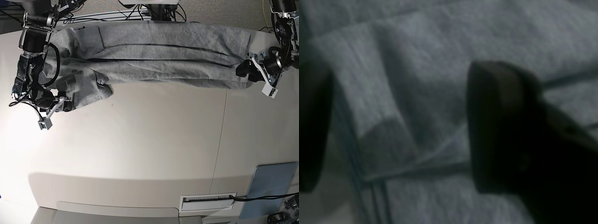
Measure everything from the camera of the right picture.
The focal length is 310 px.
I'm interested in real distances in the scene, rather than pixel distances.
The distance separating the point at [370, 173] and the point at [445, 206] is roughly 0.051 metres.
Between the point at [353, 132] and the point at [419, 173], the more distant from the lens is the point at [419, 173].
From the lens, the point at [495, 0] is about 0.165 metres away.
